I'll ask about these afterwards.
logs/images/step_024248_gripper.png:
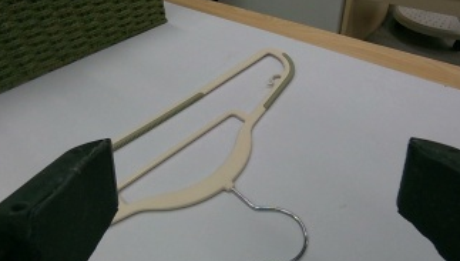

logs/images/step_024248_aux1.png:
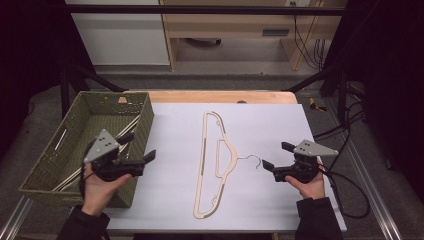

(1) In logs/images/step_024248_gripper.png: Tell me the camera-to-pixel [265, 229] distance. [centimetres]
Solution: 22.9
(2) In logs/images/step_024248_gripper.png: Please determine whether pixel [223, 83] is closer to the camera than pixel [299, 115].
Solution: No.
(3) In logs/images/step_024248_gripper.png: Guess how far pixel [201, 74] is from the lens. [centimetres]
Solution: 39.9
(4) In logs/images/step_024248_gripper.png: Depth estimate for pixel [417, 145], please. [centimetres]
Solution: 8.5
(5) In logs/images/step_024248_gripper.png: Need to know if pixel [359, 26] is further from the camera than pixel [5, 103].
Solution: Yes.
